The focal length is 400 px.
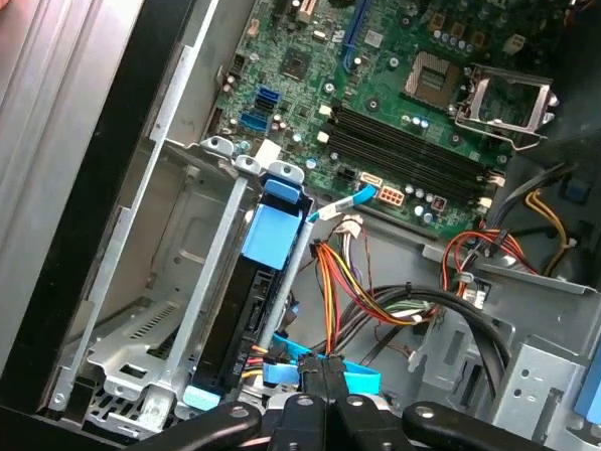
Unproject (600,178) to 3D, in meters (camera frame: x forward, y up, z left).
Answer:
(0.338, 0.040, -0.257)

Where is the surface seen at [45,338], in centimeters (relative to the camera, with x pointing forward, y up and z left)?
(17.0, -4.9, 11.0)

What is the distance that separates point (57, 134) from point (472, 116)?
0.356 m

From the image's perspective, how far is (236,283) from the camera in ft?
0.638

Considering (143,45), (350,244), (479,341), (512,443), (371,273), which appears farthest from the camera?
(371,273)

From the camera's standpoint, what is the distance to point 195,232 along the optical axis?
346mm

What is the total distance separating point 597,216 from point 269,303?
329 mm

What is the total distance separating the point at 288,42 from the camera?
332 millimetres

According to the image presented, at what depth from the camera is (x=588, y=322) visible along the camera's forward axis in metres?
0.204

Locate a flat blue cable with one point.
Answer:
(354, 374)

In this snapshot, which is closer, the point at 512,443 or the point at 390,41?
the point at 512,443

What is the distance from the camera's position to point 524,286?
0.862 feet

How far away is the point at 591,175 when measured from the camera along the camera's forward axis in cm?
33.7

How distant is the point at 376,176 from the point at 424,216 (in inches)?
2.06

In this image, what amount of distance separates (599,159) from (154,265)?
367 millimetres

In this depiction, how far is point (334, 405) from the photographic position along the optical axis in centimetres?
11.8

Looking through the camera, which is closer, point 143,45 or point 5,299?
point 143,45

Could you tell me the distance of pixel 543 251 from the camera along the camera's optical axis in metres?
0.356
